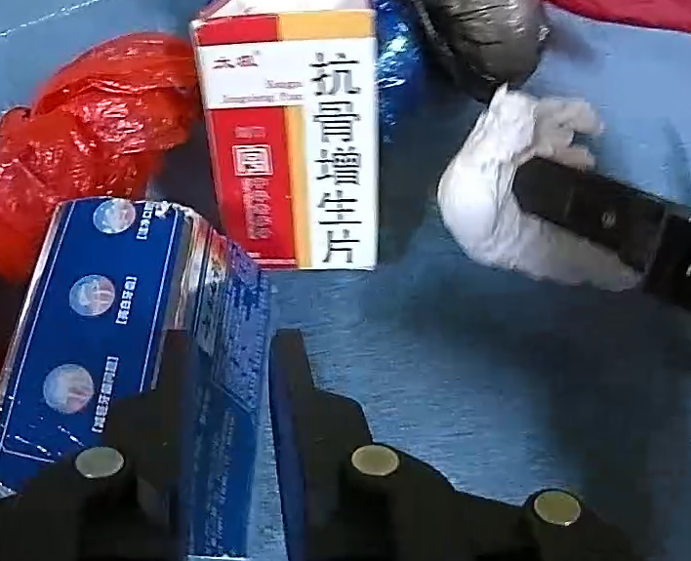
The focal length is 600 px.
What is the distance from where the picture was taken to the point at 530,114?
188 millimetres

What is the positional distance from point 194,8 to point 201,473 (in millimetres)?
201

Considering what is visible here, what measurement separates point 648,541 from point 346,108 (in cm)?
18.1

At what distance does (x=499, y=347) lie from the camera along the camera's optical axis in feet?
0.67

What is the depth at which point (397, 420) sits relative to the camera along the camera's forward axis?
18.8cm

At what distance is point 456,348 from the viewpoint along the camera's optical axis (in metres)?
0.20

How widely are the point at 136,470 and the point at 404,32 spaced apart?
180 mm

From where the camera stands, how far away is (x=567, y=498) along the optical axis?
0.262 ft

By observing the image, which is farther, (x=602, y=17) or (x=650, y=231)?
(x=602, y=17)

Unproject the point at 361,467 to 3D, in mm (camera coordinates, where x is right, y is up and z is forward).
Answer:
(3, -27, 84)

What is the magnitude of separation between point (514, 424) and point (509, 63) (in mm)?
131

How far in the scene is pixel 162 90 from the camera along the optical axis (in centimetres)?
16.2

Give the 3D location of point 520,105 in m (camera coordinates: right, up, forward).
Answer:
(0.060, 0.055, 0.188)

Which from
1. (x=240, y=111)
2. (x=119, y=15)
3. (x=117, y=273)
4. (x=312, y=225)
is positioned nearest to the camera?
(x=117, y=273)

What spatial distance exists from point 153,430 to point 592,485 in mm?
160

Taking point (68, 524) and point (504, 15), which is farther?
point (504, 15)

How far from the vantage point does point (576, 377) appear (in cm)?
20.4

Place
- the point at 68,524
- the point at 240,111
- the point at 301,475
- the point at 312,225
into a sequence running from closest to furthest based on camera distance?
the point at 68,524 → the point at 301,475 → the point at 240,111 → the point at 312,225

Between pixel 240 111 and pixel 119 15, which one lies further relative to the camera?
pixel 119 15

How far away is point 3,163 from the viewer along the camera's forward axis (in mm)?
148

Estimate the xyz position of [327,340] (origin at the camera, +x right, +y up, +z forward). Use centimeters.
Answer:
(-0.6, -1.9, 19.4)

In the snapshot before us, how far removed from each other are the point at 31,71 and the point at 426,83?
162 millimetres

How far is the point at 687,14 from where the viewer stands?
0.729ft
